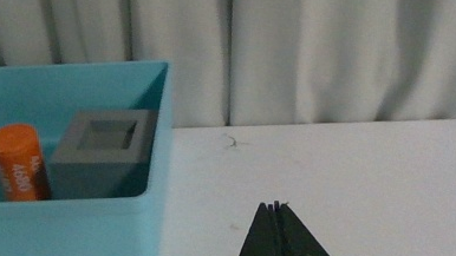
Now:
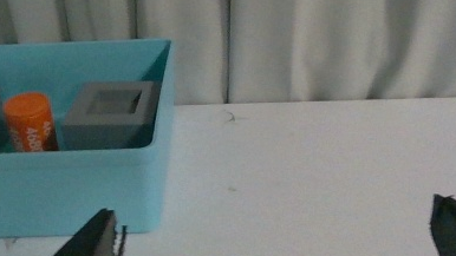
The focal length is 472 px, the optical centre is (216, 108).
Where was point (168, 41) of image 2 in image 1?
[165, 64]
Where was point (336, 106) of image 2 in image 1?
[343, 129]
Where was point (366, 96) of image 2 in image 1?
[375, 117]
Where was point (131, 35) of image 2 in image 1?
[126, 55]
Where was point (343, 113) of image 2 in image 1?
[351, 137]
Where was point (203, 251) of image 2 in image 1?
out of view
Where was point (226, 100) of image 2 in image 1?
[227, 123]
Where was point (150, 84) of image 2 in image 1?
[146, 113]
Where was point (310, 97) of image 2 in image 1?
[315, 119]
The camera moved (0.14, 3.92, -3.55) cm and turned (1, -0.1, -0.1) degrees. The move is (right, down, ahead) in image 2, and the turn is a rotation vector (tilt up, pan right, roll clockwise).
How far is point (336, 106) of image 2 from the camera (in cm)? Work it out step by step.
In image 1: (343, 129)
Lens distortion: small
With the camera's turn undone = (343, 129) rotated by (-1, 0.1, 0.1) degrees = (344, 137)
Shift in y = 137 - 106 = 31 px
Pixels from centre = 137 - 108 = 29 px
Depth = (focal length * move down - pixels from centre * move ahead) / shift = (472 * 3.92 - 29 * (-3.55)) / 31 = (1850.24 - (-102.95)) / 31 = 1953.19 / 31 = 63.0 cm
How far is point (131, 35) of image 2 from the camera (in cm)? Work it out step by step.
In image 1: (126, 55)
Lens distortion: small
With the camera's turn undone = (126, 55) rotated by (-1, 0.1, 0.1) degrees = (127, 63)
Shift in y = 63 - 35 = 28 px
Pixels from centre = 63 - 108 = -45 px
Depth = (focal length * move down - pixels from centre * move ahead) / shift = (472 * 3.92 - (-45) * (-3.55)) / 28 = (1850.24 - 159.75) / 28 = 1690.49 / 28 = 60.4 cm
